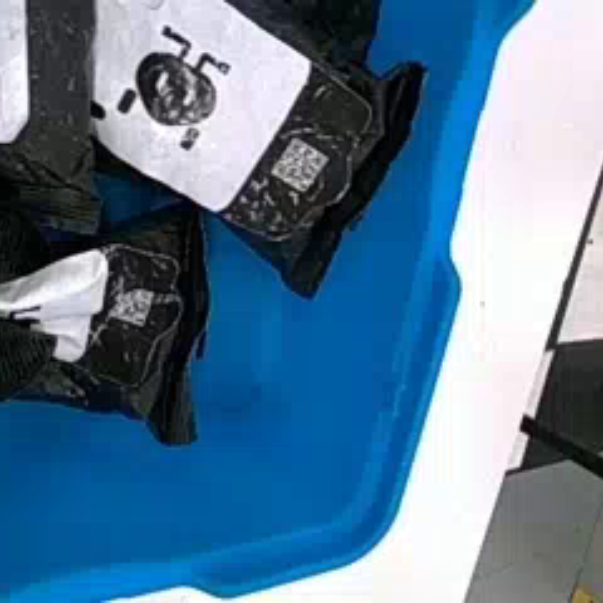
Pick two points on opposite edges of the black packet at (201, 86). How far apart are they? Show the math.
True span ≈ 10.1 cm
Endpoints: (99, 27), (375, 188)
Span in the image = √((375 - 99)² + (188 - 27)²) = 320 px
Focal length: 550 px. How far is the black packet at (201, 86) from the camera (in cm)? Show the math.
Distance from the camera = focal length × true span / span in the image = 550 × 10.1 / 320 = 17.4 cm
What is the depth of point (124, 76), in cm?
15.9
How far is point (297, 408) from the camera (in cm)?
24.5
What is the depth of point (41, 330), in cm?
16.5
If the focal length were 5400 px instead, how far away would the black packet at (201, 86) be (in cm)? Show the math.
Distance from the camera = focal length × true span / span in the image = 5400 × 10.1 / 320 = 170.4 cm
